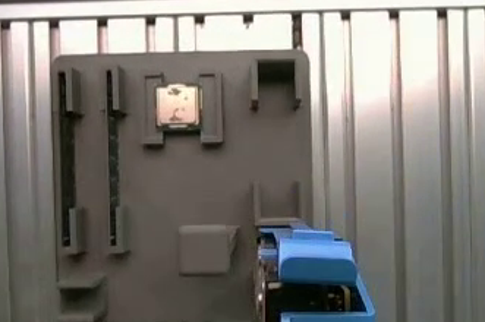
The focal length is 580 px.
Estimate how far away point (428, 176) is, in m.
0.479
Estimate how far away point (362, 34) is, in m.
0.478
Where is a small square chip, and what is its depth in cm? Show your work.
Location: (180, 107)
Opposite edges: (178, 84), (178, 129)
Apparent size = 129 - 84 = 45 px
Physical size ≈ 3.6 cm
Depth = focal length * physical size / apparent size = 580 * 3.6 / 45 = 46.4 cm
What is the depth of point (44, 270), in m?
0.479
